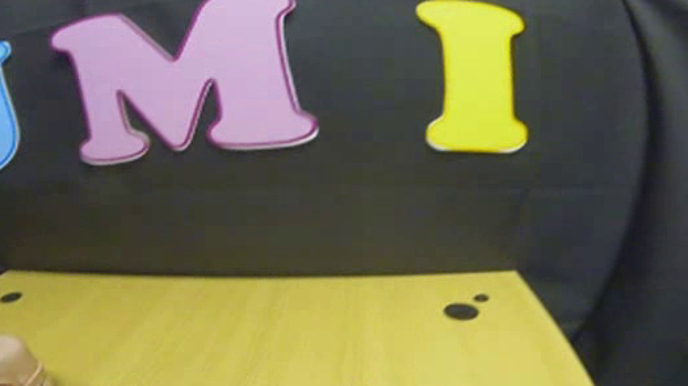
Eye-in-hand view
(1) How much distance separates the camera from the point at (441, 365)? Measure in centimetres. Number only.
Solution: 48.0
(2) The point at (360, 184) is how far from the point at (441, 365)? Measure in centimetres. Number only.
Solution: 33.2
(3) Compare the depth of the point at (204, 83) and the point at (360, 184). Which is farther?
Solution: point at (360, 184)
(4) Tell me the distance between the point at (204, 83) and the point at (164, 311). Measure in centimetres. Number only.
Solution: 42.8
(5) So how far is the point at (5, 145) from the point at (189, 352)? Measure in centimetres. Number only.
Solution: 54.0
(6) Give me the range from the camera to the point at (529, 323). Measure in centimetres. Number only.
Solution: 57.5
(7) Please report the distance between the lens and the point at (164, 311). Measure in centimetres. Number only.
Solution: 58.6
